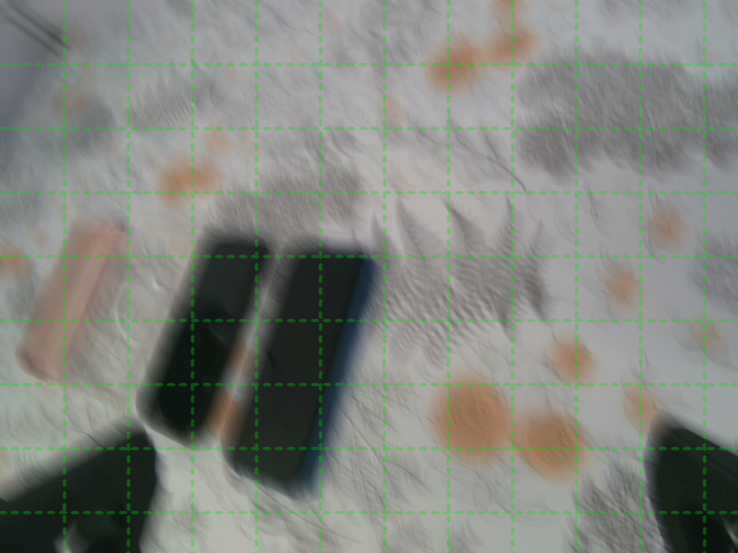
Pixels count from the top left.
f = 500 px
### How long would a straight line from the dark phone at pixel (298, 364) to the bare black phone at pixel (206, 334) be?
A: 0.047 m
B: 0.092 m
B

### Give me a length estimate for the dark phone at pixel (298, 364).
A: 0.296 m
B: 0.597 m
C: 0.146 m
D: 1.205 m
C

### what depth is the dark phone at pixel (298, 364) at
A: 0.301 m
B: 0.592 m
A

